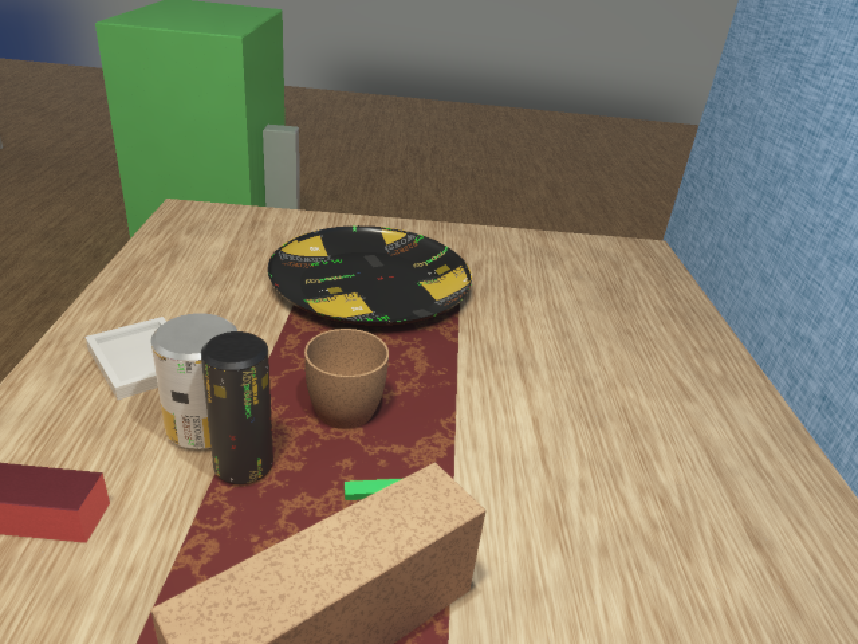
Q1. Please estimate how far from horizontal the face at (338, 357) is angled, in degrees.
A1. approx. 84 deg

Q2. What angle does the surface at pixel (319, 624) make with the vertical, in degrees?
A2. approx. 0 deg

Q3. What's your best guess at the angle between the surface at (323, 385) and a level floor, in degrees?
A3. approx. 88 deg

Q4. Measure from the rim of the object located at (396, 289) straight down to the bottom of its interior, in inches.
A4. approx. 1.0 inches

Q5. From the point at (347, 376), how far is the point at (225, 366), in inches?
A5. approx. 5.1 inches

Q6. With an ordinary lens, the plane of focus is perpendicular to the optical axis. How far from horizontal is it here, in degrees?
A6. approx. 58 deg

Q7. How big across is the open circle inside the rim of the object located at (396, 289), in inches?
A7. approx. 10.9 inches

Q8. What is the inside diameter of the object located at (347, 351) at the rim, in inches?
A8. approx. 3.1 inches

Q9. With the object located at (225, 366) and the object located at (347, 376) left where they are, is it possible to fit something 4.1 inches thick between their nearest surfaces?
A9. no

